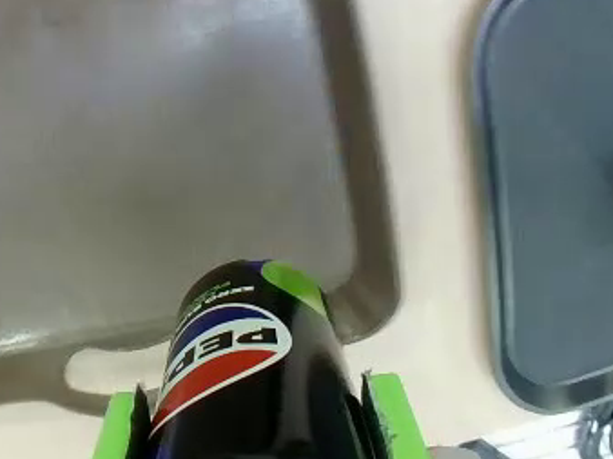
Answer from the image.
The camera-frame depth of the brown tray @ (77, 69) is 11.5 inches.
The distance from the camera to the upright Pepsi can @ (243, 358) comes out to 5.1 inches.
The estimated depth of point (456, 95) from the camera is 12.5 inches.
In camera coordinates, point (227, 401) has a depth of 4.5 inches.
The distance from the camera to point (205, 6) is 11.3 inches.
